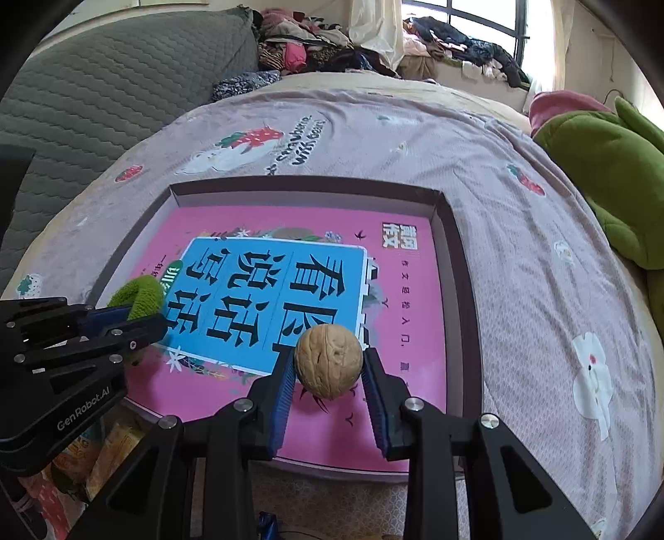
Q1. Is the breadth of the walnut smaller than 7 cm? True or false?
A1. true

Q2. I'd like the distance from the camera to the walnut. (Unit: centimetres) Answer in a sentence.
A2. That's 10.0 cm.

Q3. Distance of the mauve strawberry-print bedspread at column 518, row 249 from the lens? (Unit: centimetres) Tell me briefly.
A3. Roughly 20.3 cm from the viewpoint.

